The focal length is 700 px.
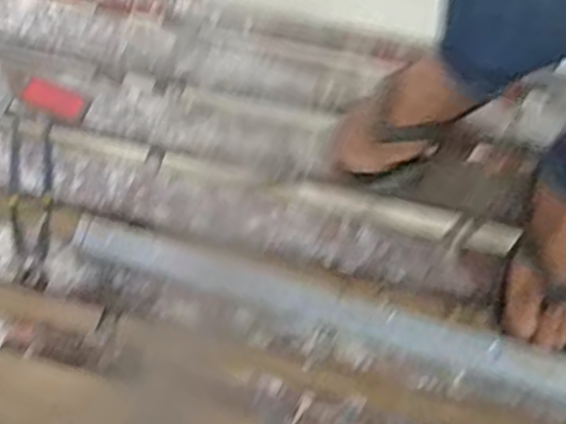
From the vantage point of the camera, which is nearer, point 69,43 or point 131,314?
point 131,314

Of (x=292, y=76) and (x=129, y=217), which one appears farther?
(x=292, y=76)

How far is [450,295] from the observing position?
83.2 centimetres

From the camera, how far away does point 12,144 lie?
76.4cm

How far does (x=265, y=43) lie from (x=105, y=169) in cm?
28.2

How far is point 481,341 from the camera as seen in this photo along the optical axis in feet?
2.57

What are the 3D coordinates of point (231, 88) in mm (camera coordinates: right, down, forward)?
(-66, -154, 877)

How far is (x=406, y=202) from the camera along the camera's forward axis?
846 millimetres

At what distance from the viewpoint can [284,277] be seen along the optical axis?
775mm

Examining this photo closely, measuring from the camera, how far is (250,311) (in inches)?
29.81

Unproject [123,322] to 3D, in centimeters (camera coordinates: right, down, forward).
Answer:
(-17.0, 11.9, 73.9)

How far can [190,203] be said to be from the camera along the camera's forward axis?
2.595 ft

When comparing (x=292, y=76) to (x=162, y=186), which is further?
(x=292, y=76)

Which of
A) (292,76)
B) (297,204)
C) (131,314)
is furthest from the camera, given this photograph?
(292,76)

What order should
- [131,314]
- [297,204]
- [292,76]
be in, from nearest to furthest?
[131,314] < [297,204] < [292,76]

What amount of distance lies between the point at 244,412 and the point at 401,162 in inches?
12.33

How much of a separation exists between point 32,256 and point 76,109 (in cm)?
20.3

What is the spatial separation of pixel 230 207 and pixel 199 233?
4.9 cm

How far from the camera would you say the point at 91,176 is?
769 mm

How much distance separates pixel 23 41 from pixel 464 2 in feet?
1.67

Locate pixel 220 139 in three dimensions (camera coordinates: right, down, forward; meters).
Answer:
(-0.076, -0.086, 0.836)

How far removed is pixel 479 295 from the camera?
0.83 m

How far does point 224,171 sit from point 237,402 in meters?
0.26
